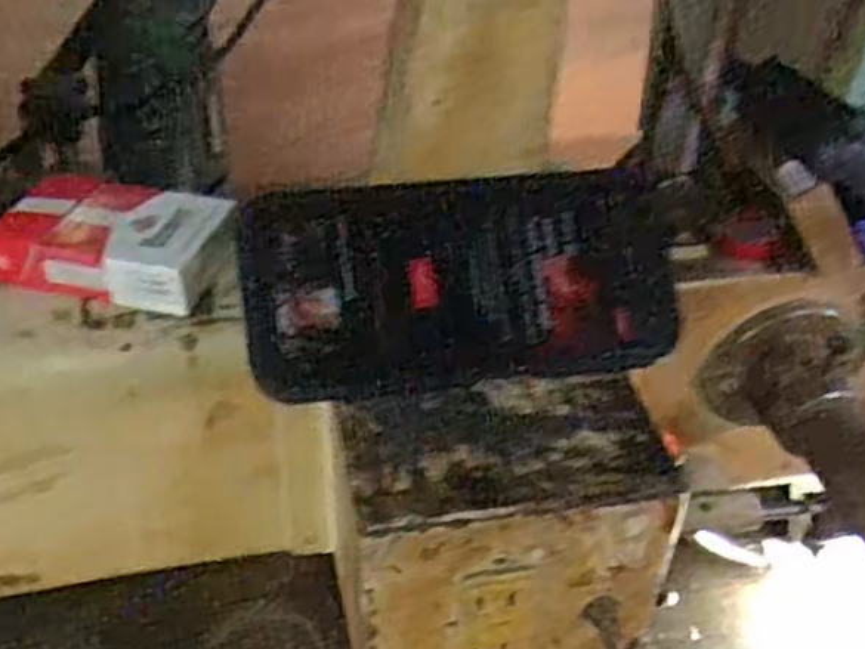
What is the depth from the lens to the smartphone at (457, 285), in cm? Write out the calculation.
Edges: (241, 299), (671, 271)
True size parallel to the image plane ≈ 17.1 cm
Size in the image = √((671 − 241)² + (299 − 271)²) = 431 px
Focal length ≈ 930 px
Depth = focal length × true size ÷ size in the image = 930 × 17.1 ÷ 431 = 36.9 cm
